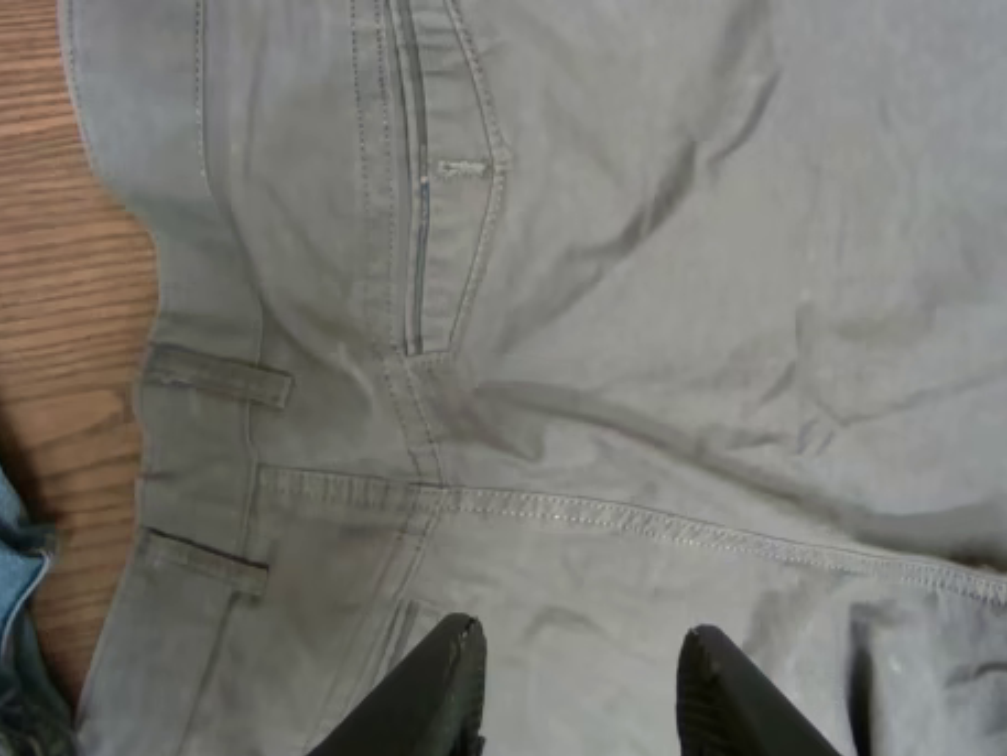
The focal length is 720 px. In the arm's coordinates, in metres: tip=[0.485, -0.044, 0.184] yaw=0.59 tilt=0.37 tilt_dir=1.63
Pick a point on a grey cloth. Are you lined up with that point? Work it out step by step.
Grey cloth: at (728, 311)
Spot straight below the gripper: (488, 418)
Error right in the picture ≈ 0.097 m
Error up in the picture ≈ 0.043 m
Picture right, in the arm's axes = (cos(yaw), sin(yaw)) = (cos(0.59), sin(0.59)) = (0.831, 0.556)
Picture up, in the arm's axes = (-sin(yaw), cos(yaw)) = (-0.556, 0.831)
Move = error right · picture right + error up · picture up = 0.097 · (0.831, 0.556) + 0.043 · (-0.556, 0.831) = (0.057, 0.090) m
New position = tip + move = (0.485, -0.044) + (0.057, 0.090) = (0.542, 0.046) m
Length of the move = √(0.057² + 0.090²) = 0.107 m
Lined up (within 0.02 m)? 0.107 ≥ 0.02, so no
